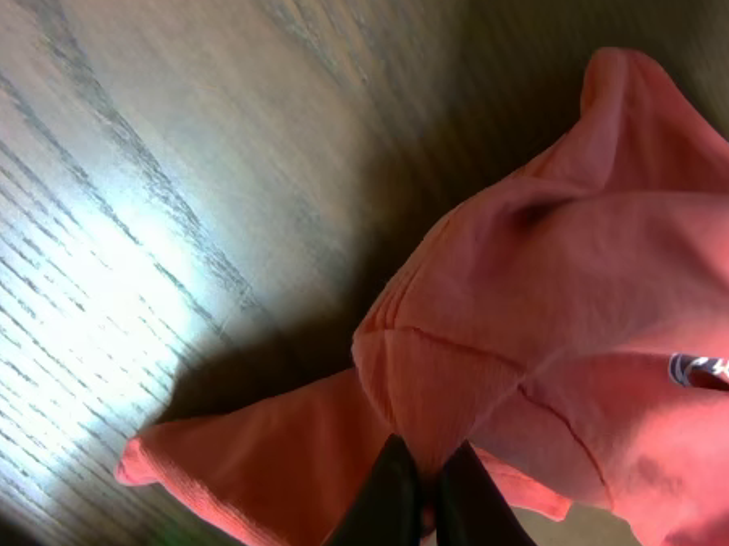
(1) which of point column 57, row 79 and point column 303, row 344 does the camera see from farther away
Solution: Point column 303, row 344, it's more distant.
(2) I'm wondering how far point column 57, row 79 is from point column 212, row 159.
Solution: Just about 4.8 cm.
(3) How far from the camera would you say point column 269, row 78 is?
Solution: Roughly 17.7 cm.
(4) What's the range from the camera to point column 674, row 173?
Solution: The camera is 19.6 cm from point column 674, row 173.
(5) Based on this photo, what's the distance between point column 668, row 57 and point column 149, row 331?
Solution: The distance is about 22.0 cm.
